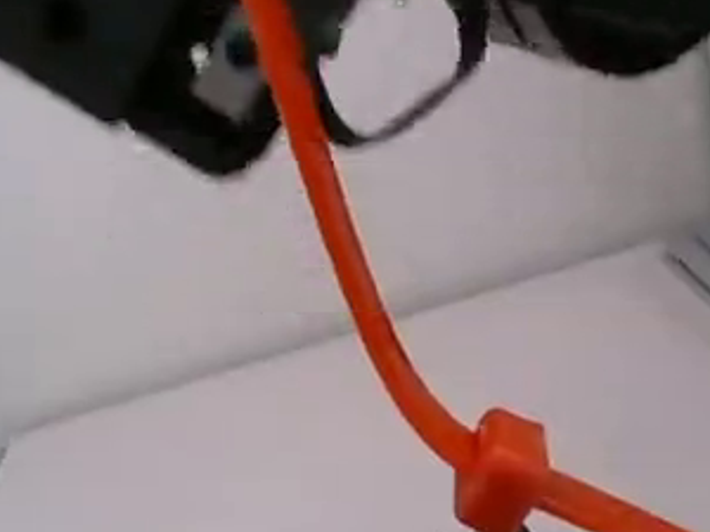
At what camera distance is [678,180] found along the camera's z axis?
934 mm

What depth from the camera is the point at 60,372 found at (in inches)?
37.63

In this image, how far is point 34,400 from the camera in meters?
0.964

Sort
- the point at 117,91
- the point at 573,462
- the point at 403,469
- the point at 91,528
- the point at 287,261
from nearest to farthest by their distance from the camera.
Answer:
the point at 117,91
the point at 573,462
the point at 403,469
the point at 91,528
the point at 287,261

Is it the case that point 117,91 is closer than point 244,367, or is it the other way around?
point 117,91

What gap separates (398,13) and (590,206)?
0.281m

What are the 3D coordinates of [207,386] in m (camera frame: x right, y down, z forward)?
(-0.144, 0.119, 0.944)

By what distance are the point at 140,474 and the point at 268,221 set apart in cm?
25.9

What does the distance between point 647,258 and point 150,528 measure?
53.1cm

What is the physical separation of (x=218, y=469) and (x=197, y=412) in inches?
4.46

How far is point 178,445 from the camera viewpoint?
85.8 centimetres

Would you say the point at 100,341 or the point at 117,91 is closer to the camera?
the point at 117,91

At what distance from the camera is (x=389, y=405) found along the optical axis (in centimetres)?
81.1

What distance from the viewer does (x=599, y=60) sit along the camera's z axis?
22.4 centimetres

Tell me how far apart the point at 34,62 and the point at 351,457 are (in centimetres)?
64.6

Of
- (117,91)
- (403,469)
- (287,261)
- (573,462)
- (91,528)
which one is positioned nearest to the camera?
(117,91)

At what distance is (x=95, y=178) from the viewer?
88.1 centimetres

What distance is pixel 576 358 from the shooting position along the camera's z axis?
0.791m

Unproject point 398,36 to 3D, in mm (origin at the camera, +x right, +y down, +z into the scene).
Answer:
(41, -213, 854)

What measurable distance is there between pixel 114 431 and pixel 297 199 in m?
0.280

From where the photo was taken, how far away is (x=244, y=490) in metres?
0.763

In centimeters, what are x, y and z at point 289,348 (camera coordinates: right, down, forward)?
(-6.4, 8.5, 96.7)

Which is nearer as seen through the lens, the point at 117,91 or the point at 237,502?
the point at 117,91
